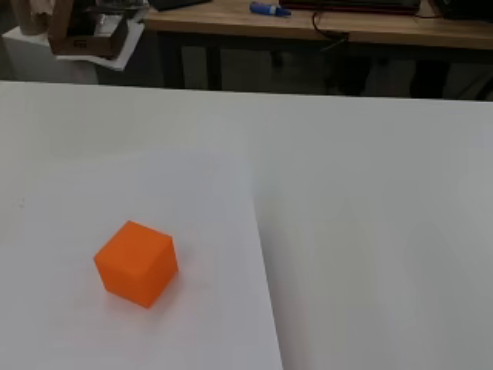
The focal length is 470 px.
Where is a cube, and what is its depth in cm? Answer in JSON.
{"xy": [136, 262], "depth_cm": 32.9}
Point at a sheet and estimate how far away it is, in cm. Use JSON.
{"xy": [193, 332], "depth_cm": 33.3}
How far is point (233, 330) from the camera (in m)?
0.33
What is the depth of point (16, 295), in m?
0.36
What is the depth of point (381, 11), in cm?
113.2
